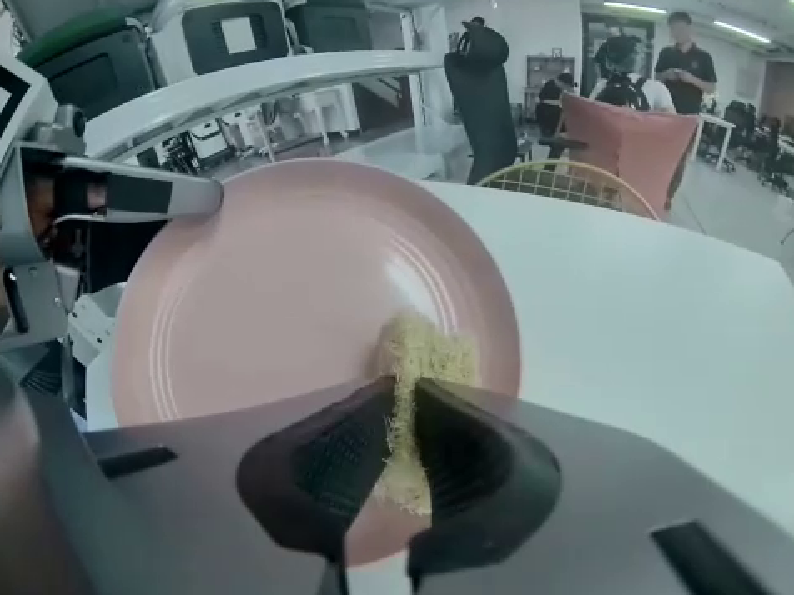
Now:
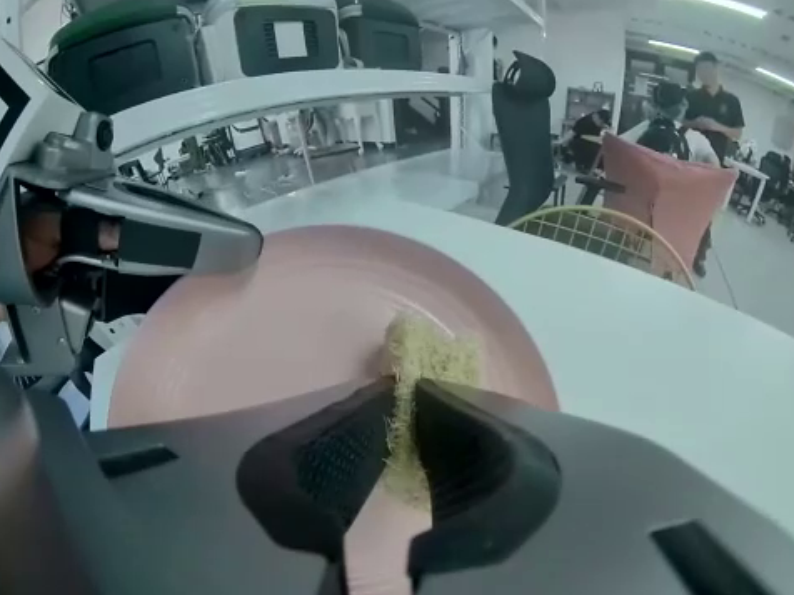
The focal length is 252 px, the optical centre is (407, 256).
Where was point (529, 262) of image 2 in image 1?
[489, 212]
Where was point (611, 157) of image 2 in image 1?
[572, 117]
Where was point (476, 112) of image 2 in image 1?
[435, 88]
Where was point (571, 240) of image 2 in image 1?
[535, 192]
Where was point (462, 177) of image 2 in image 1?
[428, 152]
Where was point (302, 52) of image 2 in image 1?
[251, 45]
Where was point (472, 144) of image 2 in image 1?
[435, 119]
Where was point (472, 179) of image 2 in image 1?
[438, 152]
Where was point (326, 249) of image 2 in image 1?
[282, 205]
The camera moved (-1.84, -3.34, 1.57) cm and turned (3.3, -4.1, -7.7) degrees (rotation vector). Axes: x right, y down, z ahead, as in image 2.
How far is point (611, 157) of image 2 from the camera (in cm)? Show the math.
Match in image 1: (572, 117)
Lens distortion: too large to triangulate
Estimated depth ≈ 95.0 cm
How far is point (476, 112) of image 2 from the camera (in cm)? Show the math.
Match in image 1: (435, 88)
Lens distortion: too large to triangulate
Estimated depth ≈ 163.5 cm
